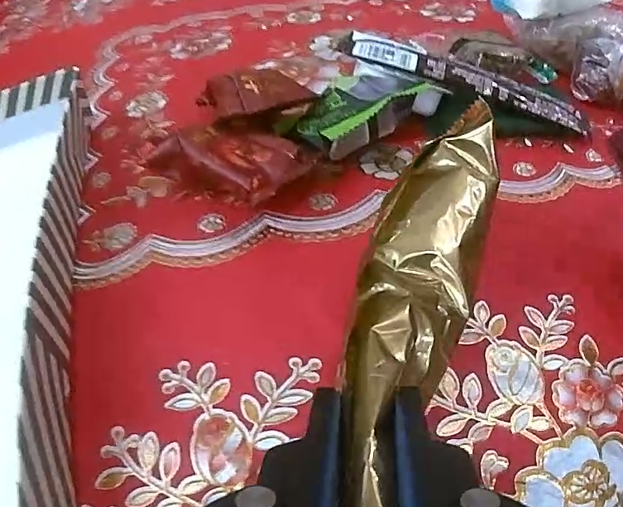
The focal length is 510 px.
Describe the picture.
A gripper holds a shiny, crinkled packet above a floral-patterned cloth, with several other wrappers lying behind it and a striped-sided box on the left.
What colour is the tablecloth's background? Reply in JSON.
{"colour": "red"}
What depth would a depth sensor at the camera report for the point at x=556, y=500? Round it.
Maybe 0.13 m.
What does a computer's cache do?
It keeps frequently used data close at hand so it can be accessed faster.
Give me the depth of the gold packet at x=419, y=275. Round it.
0.13 m or so.
